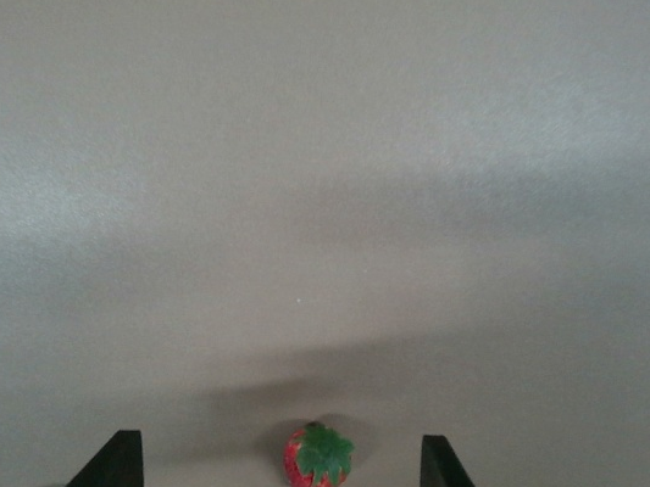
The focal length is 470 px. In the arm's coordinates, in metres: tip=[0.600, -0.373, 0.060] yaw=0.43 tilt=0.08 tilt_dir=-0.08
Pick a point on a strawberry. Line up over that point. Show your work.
Strawberry: pixel (317, 457)
Where the gripper would land: (282, 395)
Gap right in the image ≈ 0.015 m
Gap up in the image ≈ -0.023 m
Image right, in the arm's axes = (cos(yaw), sin(yaw)) = (cos(0.43), sin(0.43)) = (0.909, 0.417)
Image up, in the arm's axes = (-sin(yaw), cos(yaw)) = (-0.417, 0.909)
Move = gap right * image right + gap up * image up = 0.015 * (0.909, 0.417) + (-0.023) * (-0.417, 0.909) = (0.023, -0.015) m
Goal = tip + move = (0.600, -0.373) + (0.023, -0.015) = (0.623, -0.388) m
Length of the move = sqrt(0.023^2 + (-0.015)^2) = 0.027 m
Already lined up (within 0.02 m)? 0.027 >= 0.02, so no
